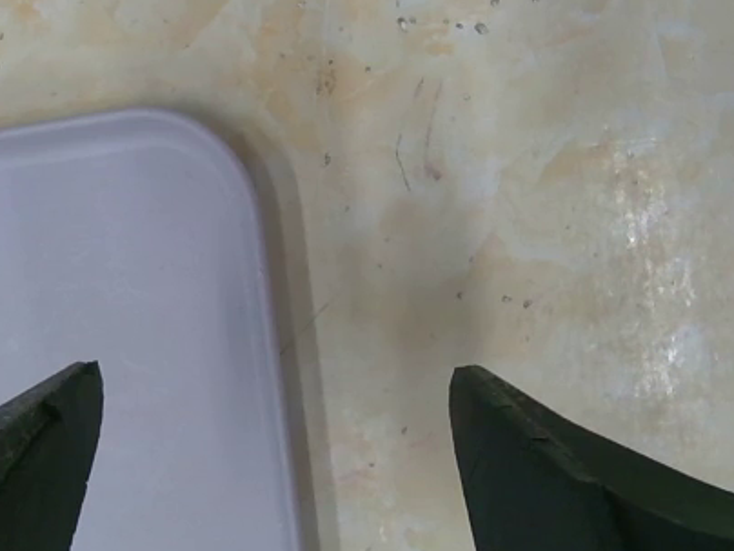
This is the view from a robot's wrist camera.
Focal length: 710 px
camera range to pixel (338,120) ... 20.2 cm
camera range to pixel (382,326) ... 20.6 cm
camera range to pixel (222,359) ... 21.1 cm
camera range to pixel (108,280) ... 21.3 cm
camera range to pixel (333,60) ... 20.0 cm
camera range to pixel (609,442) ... 10.3 cm
